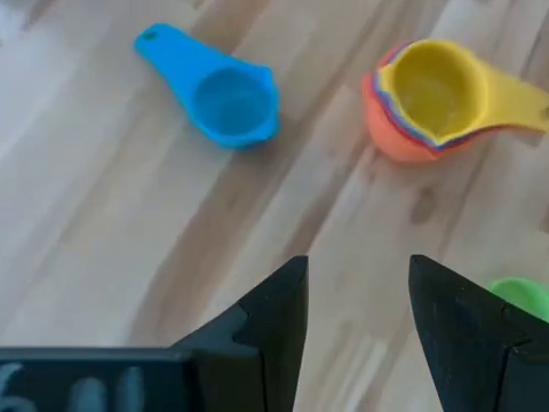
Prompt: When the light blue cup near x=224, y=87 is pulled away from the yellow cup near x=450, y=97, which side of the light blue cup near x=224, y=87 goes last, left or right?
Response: right

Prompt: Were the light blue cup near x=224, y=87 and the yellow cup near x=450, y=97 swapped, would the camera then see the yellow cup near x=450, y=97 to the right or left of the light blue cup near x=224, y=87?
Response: left

